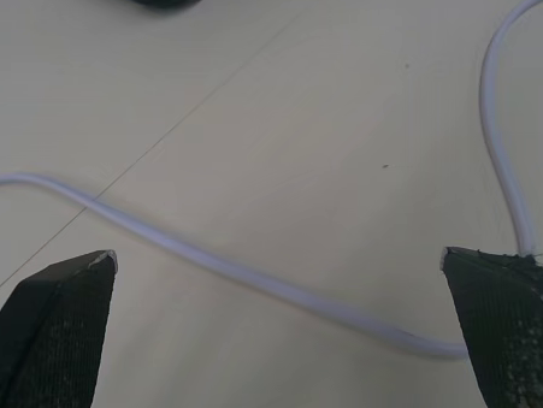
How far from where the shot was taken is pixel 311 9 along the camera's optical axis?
0.246 metres

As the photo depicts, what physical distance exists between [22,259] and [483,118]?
20.3 centimetres

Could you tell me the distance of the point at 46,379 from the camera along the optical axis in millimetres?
63

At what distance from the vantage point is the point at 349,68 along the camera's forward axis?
22.1 centimetres

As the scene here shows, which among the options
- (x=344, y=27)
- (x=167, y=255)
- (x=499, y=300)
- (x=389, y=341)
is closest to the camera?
(x=499, y=300)

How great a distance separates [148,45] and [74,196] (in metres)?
0.098

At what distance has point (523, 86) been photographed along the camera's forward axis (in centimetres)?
19.9

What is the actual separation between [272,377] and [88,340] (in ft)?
0.292

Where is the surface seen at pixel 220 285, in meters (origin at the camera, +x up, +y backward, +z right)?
(-0.031, -0.180, -0.019)

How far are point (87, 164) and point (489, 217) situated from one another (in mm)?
173

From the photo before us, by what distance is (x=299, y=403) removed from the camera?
0.486ft

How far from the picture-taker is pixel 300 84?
22.2 cm

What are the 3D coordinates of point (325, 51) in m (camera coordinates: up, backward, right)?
(0.072, -0.229, 0.025)

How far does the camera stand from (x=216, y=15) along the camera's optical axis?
0.259m

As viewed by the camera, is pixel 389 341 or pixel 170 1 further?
pixel 170 1

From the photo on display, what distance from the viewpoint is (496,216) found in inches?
6.85

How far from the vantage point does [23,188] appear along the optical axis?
220 millimetres

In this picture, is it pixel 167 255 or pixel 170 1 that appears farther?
pixel 170 1

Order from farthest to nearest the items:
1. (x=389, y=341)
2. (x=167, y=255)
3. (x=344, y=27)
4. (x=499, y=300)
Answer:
(x=344, y=27)
(x=167, y=255)
(x=389, y=341)
(x=499, y=300)

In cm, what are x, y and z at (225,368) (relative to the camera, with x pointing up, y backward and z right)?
(-5.7, -16.2, -1.6)

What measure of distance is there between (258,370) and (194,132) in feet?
0.368

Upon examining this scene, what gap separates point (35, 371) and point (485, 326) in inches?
2.92

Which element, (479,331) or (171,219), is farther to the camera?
(171,219)
